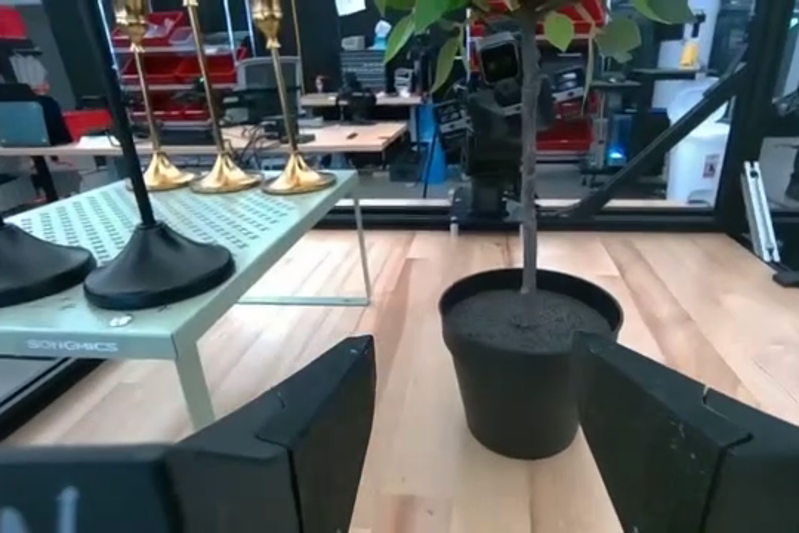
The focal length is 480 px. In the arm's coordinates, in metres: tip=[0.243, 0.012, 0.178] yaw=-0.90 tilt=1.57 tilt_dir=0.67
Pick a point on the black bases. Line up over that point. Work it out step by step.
Black bases: pixel (156, 265)
Spot straight below the gripper: below the picture
Error right in the picture ≈ -0.143 m
Error up in the picture ≈ 0.116 m
Picture right, in the arm's axes = (cos(yaw), sin(yaw)) = (cos(-0.90), sin(-0.90)) = (0.622, -0.783)
Picture up, in the arm's axes = (-sin(yaw), cos(yaw)) = (0.783, 0.622)
Move = error right · picture right + error up · picture up = -0.143 · (0.622, -0.783) + 0.116 · (0.783, 0.622) = (0.002, 0.184) m
Goal = tip + move = (0.243, 0.012) + (0.002, 0.184) = (0.245, 0.196) m
Length of the move = √(0.002² + 0.184²) = 0.184 m
Lined up to begin with (within 0.02 m)? 0.184 ≥ 0.02, so no
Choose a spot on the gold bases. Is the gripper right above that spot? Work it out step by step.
Gold bases: pixel (222, 175)
Spot straight below the gripper: below the picture
Error right in the picture ≈ -0.202 m
Error up in the picture ≈ 0.337 m
Picture right, in the arm's axes = (cos(yaw), sin(yaw)) = (cos(-0.90), sin(-0.90)) = (0.622, -0.783)
Picture up, in the arm's axes = (-sin(yaw), cos(yaw)) = (0.783, 0.622)
Move = error right · picture right + error up · picture up = -0.202 · (0.622, -0.783) + 0.337 · (0.783, 0.622) = (0.138, 0.368) m
Goal = tip + move = (0.243, 0.012) + (0.138, 0.368) = (0.381, 0.380) m
Length of the move = √(0.138² + 0.368²) = 0.393 m
Lined up (within 0.02 m)? 0.393 ≥ 0.02, so no
